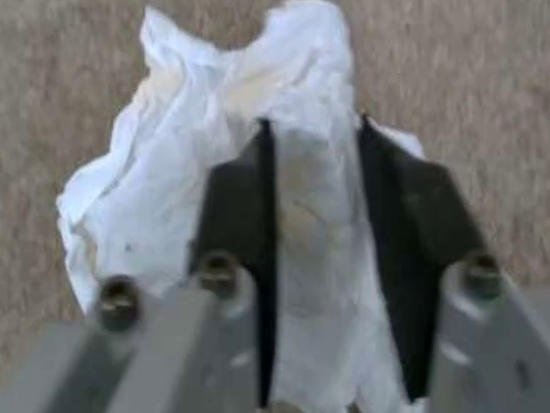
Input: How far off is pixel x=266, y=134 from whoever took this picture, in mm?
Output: 120 millimetres
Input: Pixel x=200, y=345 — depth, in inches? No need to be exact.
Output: 3 inches
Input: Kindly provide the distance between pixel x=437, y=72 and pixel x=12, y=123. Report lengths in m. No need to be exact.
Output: 0.12 metres
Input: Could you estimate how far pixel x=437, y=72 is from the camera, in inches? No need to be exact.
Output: 6 inches
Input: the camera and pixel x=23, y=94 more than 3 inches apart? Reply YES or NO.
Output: YES
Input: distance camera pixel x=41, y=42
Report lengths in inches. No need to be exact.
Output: 6 inches
